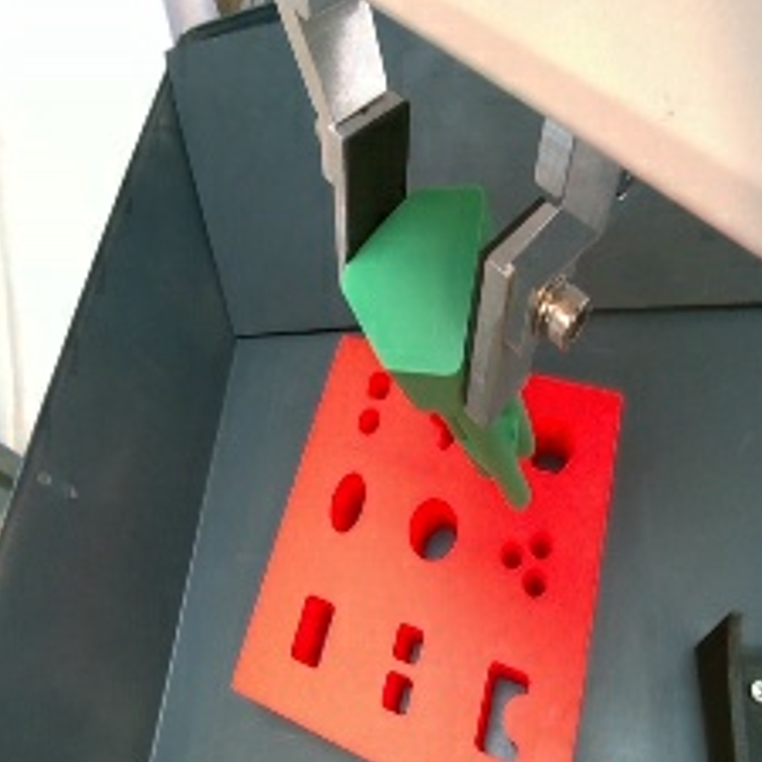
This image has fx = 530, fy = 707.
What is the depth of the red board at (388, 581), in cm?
37.1
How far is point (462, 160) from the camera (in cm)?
44.9
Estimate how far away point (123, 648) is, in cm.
41.8
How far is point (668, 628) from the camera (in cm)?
36.7
